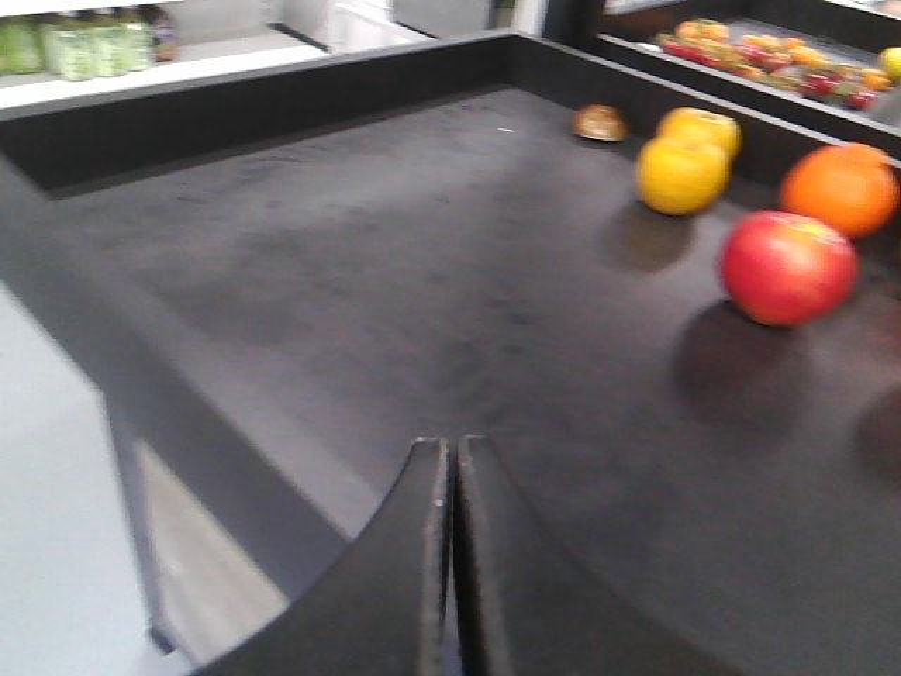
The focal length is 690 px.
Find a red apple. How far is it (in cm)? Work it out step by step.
Pixel: (786, 266)
Edge pixels: (788, 213), (788, 324)
Span in the image = 324 - 213 = 111 px
Real span ~ 9.2 cm
Distance from the camera = focal length * real span / span in the image = 690 * 9.2 / 111 = 57.2 cm
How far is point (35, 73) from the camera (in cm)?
220.6
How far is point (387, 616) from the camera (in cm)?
6.7
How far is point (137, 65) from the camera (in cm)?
230.9
